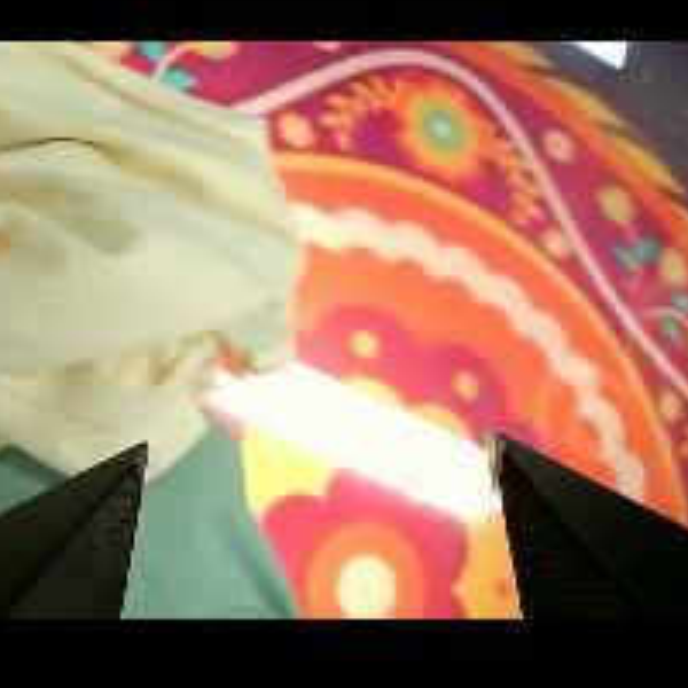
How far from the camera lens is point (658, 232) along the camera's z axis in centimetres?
61.8

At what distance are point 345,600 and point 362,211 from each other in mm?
236

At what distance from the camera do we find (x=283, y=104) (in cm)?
50.8

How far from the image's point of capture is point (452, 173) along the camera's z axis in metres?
0.55

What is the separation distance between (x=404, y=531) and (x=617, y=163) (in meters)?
0.32

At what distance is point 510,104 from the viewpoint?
0.58m

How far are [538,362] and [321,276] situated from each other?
16.3 cm

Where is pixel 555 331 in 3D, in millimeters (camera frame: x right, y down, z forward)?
(144, -8, 567)

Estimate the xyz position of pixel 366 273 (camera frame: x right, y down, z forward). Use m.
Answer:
(0.014, -0.044, 0.515)

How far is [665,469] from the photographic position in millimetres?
590

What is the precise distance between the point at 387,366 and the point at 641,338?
0.674 feet

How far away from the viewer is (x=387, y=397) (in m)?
0.51

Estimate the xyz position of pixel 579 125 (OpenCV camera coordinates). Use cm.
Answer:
(17.1, -15.9, 60.7)

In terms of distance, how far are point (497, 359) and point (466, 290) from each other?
49 millimetres

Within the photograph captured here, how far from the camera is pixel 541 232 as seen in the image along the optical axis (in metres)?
0.58

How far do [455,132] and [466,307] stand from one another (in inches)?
4.75

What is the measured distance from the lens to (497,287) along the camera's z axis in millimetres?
553

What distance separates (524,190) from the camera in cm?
57.6
